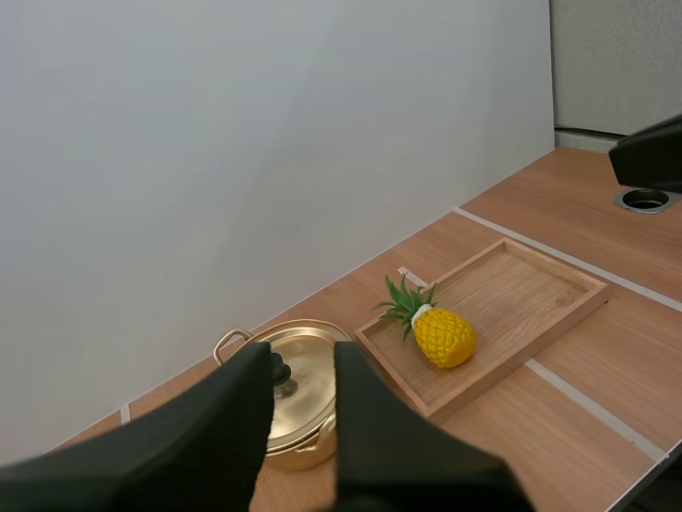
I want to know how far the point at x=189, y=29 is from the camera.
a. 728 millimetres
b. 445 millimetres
b.

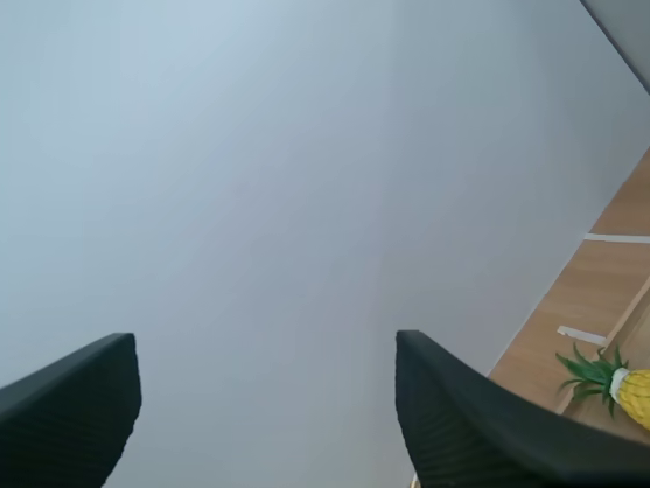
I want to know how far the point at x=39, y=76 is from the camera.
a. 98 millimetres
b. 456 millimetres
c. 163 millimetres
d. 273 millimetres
b.

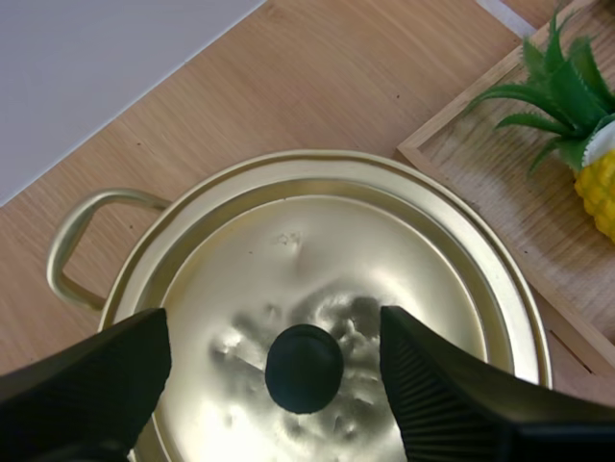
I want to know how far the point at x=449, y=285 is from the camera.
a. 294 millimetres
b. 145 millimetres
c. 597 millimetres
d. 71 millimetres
b.

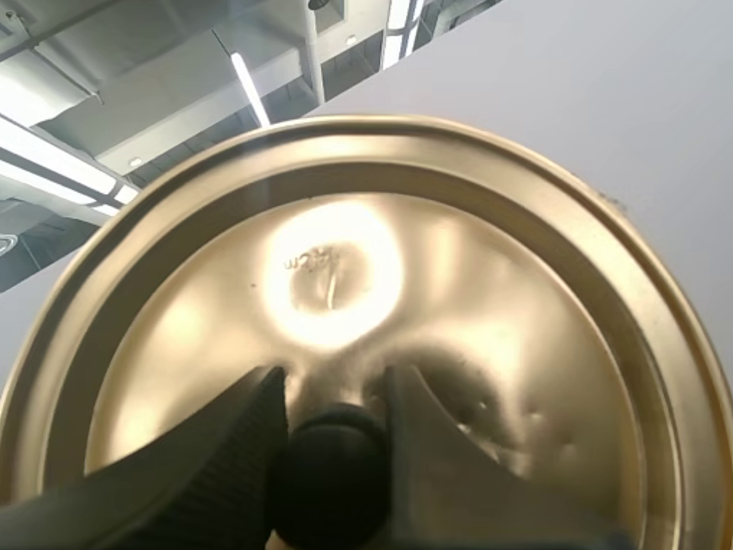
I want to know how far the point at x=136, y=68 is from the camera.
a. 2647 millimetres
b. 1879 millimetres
b.

